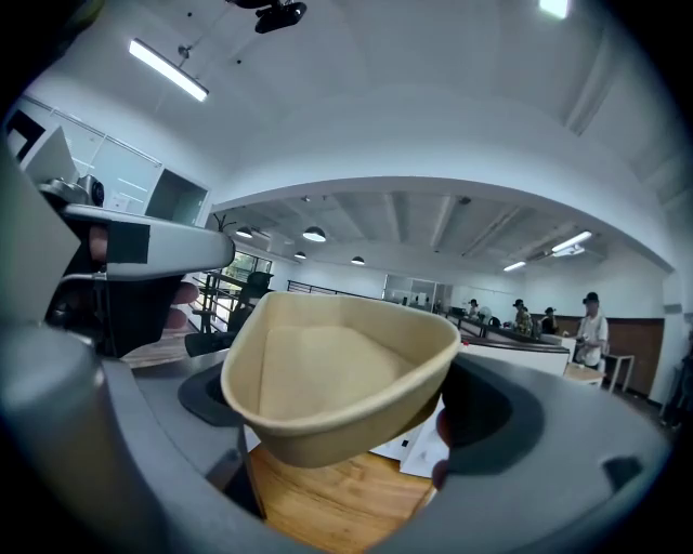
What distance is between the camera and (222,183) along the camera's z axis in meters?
2.41

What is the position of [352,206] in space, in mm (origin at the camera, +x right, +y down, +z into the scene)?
(119, -2045, 4649)

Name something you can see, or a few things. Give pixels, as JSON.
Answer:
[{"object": "container", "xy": [325, 372]}]

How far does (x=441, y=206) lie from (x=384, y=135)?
9.888 ft

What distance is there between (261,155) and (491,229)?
545.9 cm

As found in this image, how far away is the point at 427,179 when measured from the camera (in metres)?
1.16

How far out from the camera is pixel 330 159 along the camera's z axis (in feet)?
5.02

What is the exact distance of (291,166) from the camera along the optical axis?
1749 millimetres

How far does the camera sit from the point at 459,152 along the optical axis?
3.485 ft

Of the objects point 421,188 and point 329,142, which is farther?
point 329,142

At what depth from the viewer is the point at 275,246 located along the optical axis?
19.088 feet

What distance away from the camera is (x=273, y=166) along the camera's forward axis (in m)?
1.90

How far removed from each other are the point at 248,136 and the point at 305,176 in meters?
2.28

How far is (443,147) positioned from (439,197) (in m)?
2.63

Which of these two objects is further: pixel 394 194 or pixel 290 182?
pixel 394 194

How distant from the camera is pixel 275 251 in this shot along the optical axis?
19.309 ft

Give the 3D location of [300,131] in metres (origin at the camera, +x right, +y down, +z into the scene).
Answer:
(-0.684, -2.049, 1.843)

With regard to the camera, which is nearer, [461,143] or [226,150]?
[461,143]
